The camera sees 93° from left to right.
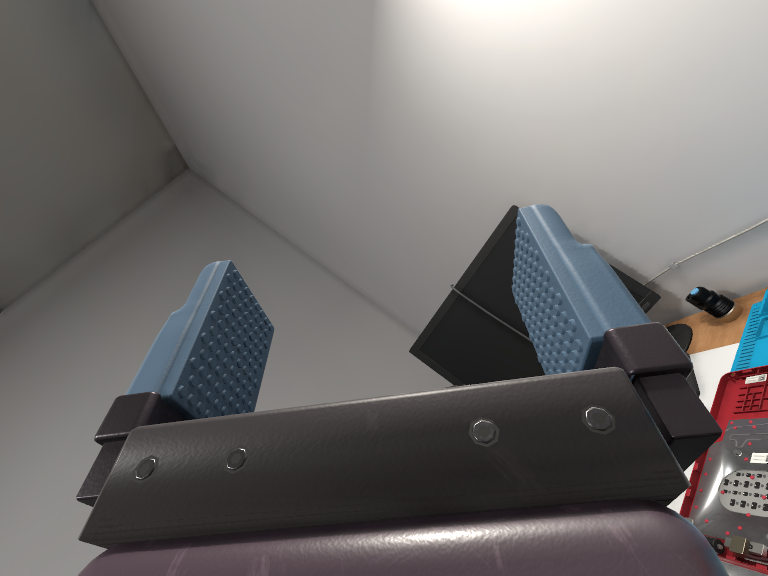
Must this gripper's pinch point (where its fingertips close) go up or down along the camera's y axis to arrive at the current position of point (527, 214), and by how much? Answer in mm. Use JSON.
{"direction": "up", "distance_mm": 18}

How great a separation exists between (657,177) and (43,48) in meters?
1.570

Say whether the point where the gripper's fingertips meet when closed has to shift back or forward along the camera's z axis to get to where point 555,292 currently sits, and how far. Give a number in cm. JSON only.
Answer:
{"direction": "back", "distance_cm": 4.0}

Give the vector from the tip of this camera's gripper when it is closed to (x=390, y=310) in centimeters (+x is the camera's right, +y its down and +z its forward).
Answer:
(2.9, 9.8, 137.9)

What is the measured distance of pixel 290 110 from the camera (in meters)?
0.880

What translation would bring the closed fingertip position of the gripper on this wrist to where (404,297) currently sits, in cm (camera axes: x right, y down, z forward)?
(7.6, 3.9, 118.4)

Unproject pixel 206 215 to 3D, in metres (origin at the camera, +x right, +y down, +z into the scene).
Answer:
(-0.807, -0.330, 1.654)

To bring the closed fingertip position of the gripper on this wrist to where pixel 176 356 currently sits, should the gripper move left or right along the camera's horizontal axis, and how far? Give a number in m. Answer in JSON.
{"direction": "left", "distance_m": 0.053}

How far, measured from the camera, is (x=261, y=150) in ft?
3.728

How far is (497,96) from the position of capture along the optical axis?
1.752ft

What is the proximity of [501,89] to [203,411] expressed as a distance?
0.574 m

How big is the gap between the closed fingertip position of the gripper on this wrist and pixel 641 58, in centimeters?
46.4

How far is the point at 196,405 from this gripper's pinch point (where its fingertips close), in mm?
69

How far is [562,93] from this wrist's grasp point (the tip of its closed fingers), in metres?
0.487

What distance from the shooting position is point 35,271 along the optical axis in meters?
1.427

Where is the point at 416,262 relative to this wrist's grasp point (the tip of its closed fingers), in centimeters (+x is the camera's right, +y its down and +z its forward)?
(9.7, -7.0, 93.2)

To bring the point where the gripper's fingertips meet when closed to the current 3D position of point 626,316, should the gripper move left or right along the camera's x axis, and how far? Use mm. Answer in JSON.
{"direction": "right", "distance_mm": 53}

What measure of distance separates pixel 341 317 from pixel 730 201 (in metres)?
1.254

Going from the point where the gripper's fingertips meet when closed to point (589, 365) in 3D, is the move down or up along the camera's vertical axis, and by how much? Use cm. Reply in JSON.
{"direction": "down", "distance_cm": 2.2}

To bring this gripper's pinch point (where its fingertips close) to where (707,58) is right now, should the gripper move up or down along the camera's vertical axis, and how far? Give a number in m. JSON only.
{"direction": "up", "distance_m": 0.228}
